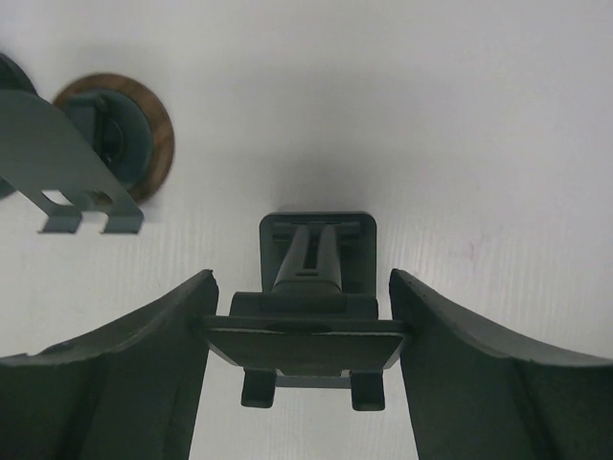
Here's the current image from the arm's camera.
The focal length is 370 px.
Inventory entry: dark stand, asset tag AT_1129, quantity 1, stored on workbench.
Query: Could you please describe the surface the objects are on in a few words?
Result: A plain, pale, smooth surface.
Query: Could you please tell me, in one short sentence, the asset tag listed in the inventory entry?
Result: The asset tag listed is AT_1129.
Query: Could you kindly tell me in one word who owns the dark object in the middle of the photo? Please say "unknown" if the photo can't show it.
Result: Unknown
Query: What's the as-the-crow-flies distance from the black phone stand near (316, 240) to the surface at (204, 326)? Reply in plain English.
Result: Straight-line distance, the black phone stand near (316, 240) to the surface at (204, 326): 9.8 cm.
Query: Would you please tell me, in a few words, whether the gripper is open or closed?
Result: It is open.
